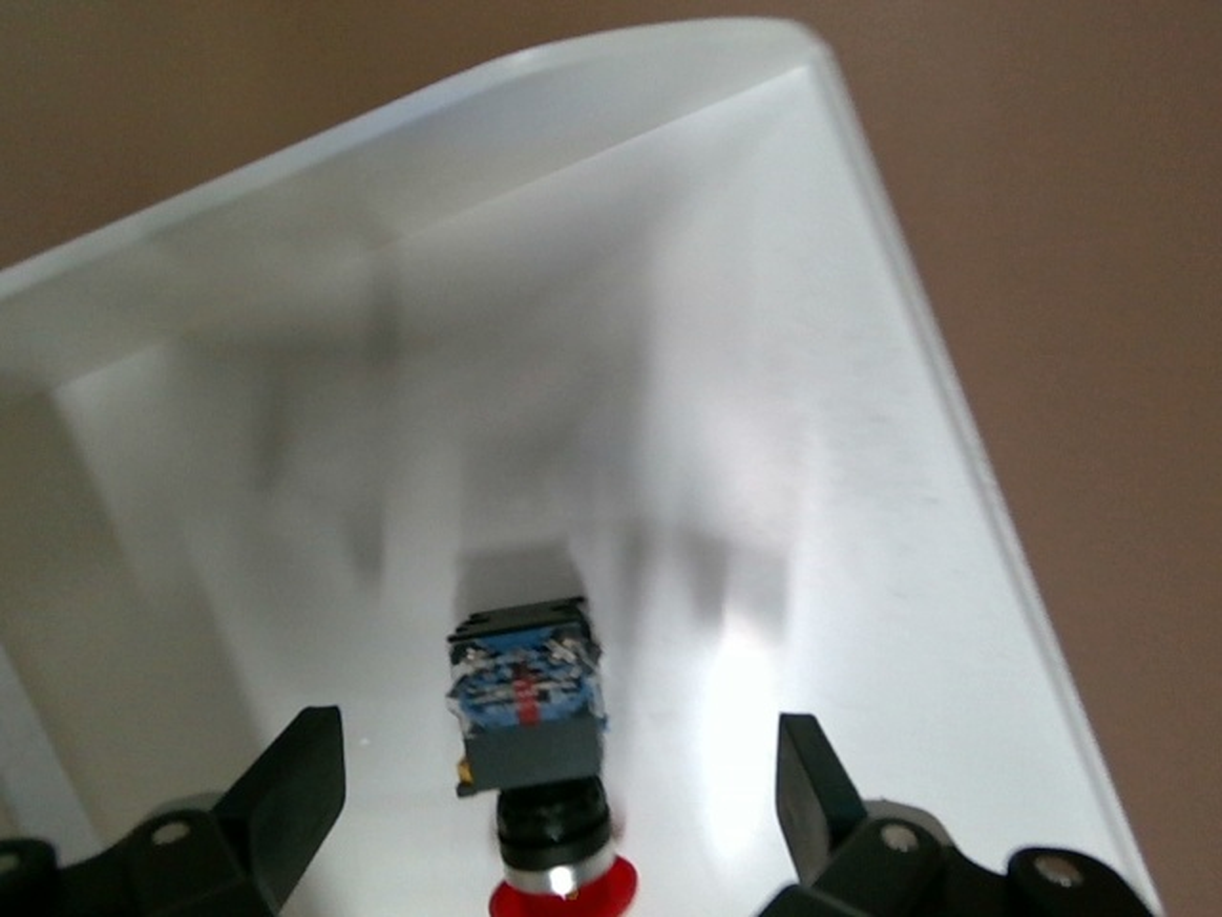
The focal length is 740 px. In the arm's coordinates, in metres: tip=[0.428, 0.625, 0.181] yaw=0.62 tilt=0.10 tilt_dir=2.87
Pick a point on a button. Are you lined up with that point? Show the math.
Button: at (558, 770)
Going straight down, the gripper lands at: (579, 686)
Gap right in the picture ≈ -0.005 m
Gap up in the picture ≈ -0.021 m
Picture right, in the arm's axes = (cos(yaw), sin(yaw)) = (cos(0.62), sin(0.62)) = (0.814, 0.581)
Picture up, in the arm's axes = (-sin(yaw), cos(yaw)) = (-0.581, 0.814)
Move = gap right × picture right + gap up × picture up = -0.005 × (0.814, 0.581) + (-0.021) × (-0.581, 0.814) = (0.008, -0.020) m
Target = tip + move = (0.428, 0.625) + (0.008, -0.020) = (0.436, 0.605) m
Length of the move = √(0.008² + (-0.020)²) = 0.022 m
Lined up (within 0.02 m)? 0.022 ≥ 0.02, so no
